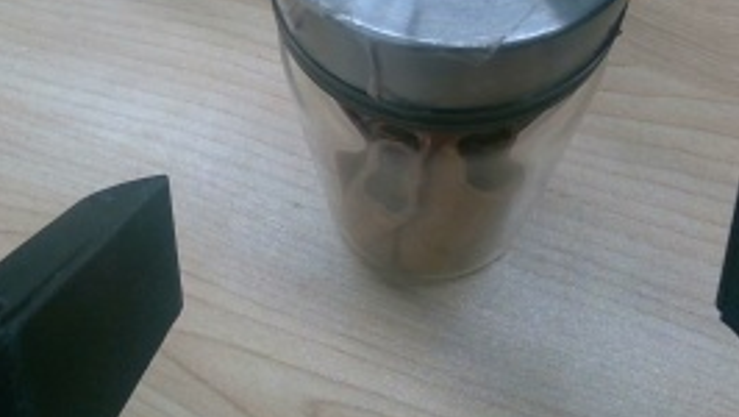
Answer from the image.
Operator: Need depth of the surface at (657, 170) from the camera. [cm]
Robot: about 17.1 cm
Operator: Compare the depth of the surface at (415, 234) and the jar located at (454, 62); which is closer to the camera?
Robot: the jar located at (454, 62)
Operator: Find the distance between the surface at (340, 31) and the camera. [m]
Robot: about 0.072 m
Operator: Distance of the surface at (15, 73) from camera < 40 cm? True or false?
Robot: true
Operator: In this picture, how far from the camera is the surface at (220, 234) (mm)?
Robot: about 174 mm
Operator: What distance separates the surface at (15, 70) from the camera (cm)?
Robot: about 19.9 cm
